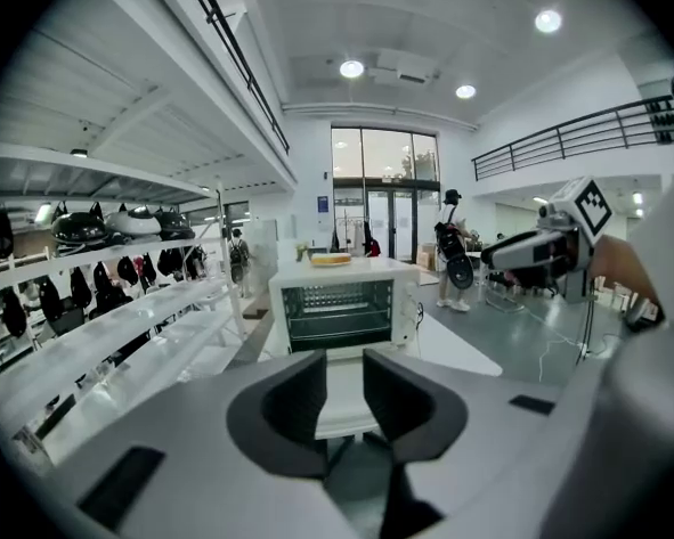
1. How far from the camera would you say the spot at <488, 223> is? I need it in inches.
183.2 in or so.
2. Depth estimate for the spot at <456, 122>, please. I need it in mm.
It's roughly 3626 mm from the lens.
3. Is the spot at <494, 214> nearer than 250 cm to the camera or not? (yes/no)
No
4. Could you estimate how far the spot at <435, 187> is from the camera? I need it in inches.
Depth: 183.2 in.
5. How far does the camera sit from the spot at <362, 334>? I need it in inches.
The spot at <362, 334> sits about 19.7 in away.
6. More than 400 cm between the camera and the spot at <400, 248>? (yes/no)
Yes
